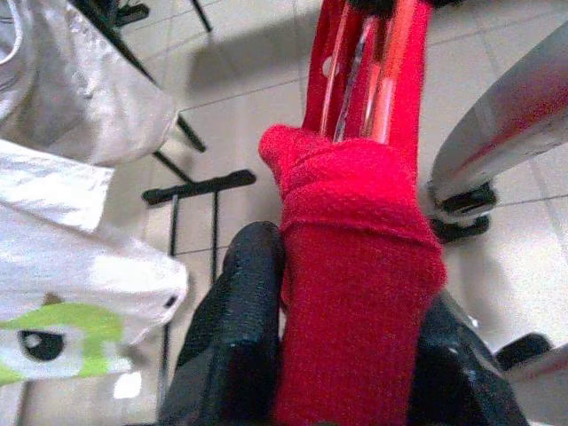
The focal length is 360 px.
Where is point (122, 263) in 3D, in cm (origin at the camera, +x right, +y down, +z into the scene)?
(-30.7, 9.2, 67.4)

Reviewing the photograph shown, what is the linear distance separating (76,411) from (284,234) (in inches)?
46.85

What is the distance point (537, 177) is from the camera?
835 mm

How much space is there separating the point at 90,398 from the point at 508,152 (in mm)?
1117

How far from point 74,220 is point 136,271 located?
0.238 metres

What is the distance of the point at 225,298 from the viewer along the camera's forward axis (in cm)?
6.4

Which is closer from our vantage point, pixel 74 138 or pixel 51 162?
pixel 51 162

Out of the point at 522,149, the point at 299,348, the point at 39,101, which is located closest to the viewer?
the point at 299,348

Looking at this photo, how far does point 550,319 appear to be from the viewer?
742 mm

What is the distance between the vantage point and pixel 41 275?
53.8 cm

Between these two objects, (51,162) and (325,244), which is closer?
(325,244)

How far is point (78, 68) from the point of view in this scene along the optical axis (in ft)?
1.915

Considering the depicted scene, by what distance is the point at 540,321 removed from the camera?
74.6 cm

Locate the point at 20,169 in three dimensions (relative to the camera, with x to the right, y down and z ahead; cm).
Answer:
(-31.2, -5.3, 42.0)

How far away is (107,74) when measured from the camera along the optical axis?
0.631m

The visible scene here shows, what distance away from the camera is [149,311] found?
78.9 cm

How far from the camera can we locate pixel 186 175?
42.25 inches

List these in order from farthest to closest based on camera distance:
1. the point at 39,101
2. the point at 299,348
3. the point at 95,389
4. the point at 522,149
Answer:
the point at 95,389 > the point at 39,101 > the point at 522,149 > the point at 299,348

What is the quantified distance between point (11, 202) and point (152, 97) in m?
0.367

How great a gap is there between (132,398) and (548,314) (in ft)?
3.264

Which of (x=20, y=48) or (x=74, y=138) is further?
(x=74, y=138)

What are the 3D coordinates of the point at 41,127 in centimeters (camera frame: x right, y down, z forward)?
(-38.1, -13.5, 55.5)

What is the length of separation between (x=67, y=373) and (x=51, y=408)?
1.380 feet
